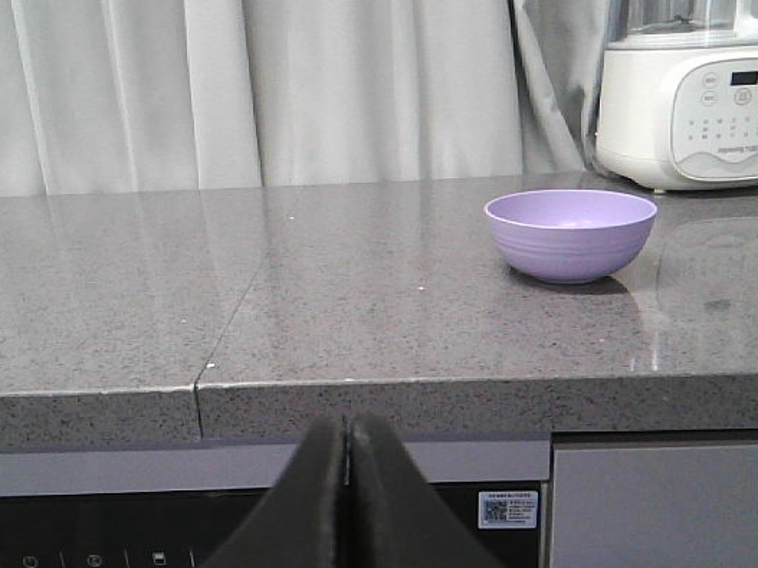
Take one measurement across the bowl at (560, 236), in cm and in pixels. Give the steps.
True size ≈ 11.5 cm
Opposite edges: (494, 236), (647, 236)
Size in pixels = 647 - 494 = 153 px
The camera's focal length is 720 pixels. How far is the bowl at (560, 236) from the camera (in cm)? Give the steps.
Depth = focal length * true size / size in pixels = 720 * 11.5 / 153 = 54.1 cm
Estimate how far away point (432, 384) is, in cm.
44.7
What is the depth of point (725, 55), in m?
0.79
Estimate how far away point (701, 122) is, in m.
0.80
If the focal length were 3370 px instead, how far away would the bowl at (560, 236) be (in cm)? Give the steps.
Depth = focal length * true size / size in pixels = 3370 * 11.5 / 153 = 253.3 cm
